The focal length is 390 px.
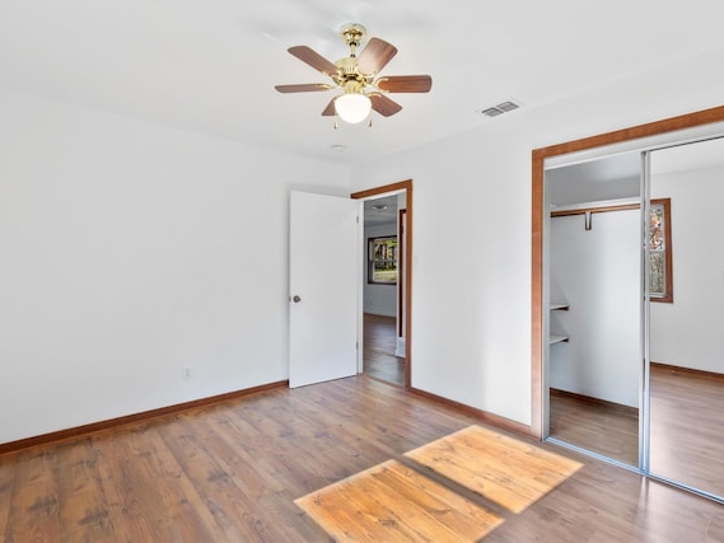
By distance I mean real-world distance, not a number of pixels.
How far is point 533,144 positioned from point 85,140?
136 inches

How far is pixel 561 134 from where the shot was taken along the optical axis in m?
2.78

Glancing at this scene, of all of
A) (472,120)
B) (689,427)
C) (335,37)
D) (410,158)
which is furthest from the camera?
(410,158)

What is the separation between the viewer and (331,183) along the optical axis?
463 centimetres

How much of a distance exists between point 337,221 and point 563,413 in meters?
2.94

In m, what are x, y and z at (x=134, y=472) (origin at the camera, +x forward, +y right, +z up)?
(2.51, -1.45, -1.28)

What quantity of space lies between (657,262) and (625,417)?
153 centimetres

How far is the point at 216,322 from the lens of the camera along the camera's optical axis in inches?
147

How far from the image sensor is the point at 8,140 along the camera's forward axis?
9.11ft

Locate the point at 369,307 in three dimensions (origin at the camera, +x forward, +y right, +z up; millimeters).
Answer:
(10311, 215, -946)

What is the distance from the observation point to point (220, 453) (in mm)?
2757

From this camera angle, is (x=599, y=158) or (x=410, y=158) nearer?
(x=599, y=158)

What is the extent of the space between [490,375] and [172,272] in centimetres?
290

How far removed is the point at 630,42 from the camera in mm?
2075

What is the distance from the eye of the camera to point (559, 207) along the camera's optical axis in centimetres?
345

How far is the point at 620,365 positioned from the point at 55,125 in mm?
4860

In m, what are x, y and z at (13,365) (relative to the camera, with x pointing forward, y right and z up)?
(2.79, -2.44, -0.66)

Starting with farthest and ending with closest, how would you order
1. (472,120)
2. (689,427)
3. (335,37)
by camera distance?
1. (472,120)
2. (689,427)
3. (335,37)

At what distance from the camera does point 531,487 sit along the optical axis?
7.41ft

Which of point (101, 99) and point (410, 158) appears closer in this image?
point (101, 99)

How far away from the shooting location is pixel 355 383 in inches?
170

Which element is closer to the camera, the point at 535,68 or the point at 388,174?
the point at 535,68

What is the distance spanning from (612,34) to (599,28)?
108mm
